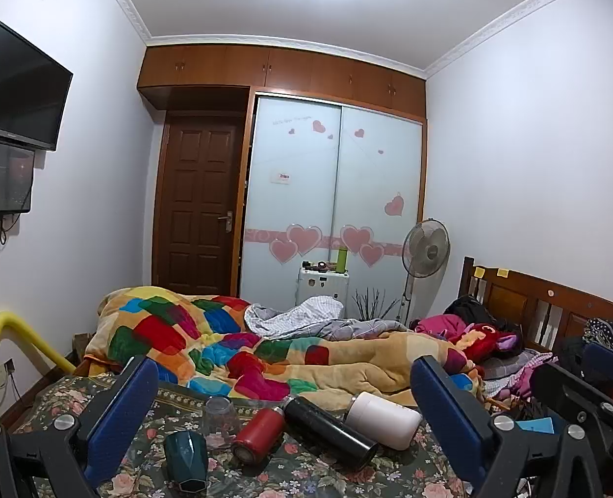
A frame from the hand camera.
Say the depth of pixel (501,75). roughly 139.7 centimetres
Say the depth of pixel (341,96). roughly 231.2 centimetres
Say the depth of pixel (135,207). roughly 247.9 centimetres
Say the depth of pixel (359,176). roughly 243.4 centimetres
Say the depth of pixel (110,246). roughly 200.9 centimetres
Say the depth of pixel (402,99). roughly 240.2 centimetres
